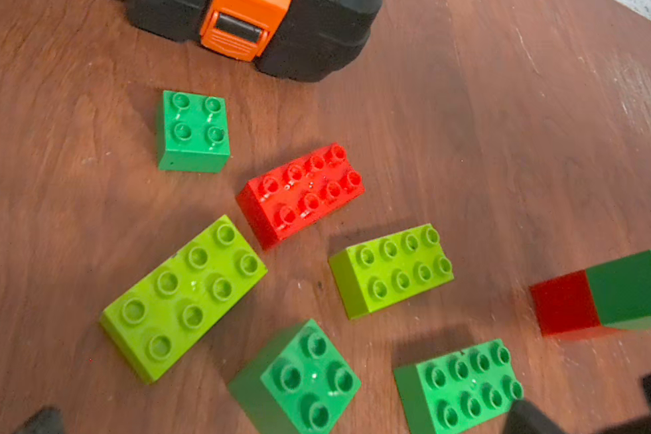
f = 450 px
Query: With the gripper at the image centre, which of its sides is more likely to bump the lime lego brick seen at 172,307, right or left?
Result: Left.
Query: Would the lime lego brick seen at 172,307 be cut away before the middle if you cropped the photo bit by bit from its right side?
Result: No.
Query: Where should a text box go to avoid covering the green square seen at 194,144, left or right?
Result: Right.
